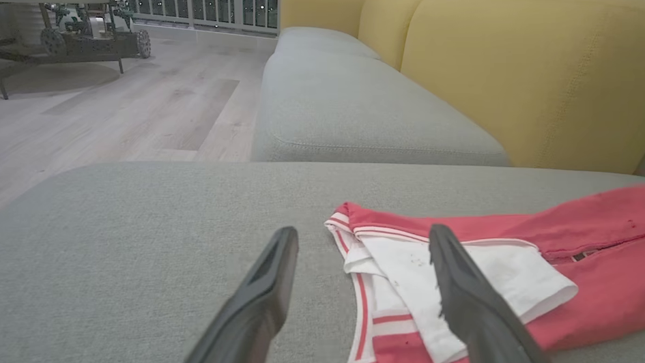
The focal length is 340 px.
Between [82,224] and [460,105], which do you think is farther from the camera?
[460,105]

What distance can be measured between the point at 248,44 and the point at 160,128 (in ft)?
7.113

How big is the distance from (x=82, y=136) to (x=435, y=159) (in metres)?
1.371

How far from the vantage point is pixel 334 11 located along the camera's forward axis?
2473 mm

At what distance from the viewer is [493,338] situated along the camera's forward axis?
6.2 centimetres

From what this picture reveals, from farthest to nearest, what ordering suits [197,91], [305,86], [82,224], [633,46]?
1. [197,91]
2. [305,86]
3. [633,46]
4. [82,224]

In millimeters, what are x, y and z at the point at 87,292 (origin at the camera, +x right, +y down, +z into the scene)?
(-170, 81, 255)

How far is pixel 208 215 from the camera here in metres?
0.342

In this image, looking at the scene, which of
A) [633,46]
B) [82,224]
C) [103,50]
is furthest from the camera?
[103,50]

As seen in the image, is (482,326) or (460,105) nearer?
(482,326)

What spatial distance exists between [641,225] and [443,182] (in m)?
0.214

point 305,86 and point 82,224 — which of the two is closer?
point 82,224

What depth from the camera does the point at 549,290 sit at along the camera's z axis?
0.219m

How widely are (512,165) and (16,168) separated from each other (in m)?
1.507

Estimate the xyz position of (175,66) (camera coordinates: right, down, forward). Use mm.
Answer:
(-1047, -828, 2487)

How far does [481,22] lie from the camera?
2.990 feet

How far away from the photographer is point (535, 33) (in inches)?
27.43

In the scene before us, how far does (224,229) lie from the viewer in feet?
1.055

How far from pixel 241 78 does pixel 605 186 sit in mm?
2222

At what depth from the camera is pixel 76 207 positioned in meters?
0.356

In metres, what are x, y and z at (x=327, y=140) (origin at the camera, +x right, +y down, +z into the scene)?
(0.010, -0.081, 0.650)

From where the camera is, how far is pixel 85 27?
7.907ft

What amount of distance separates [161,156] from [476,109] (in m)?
1.089
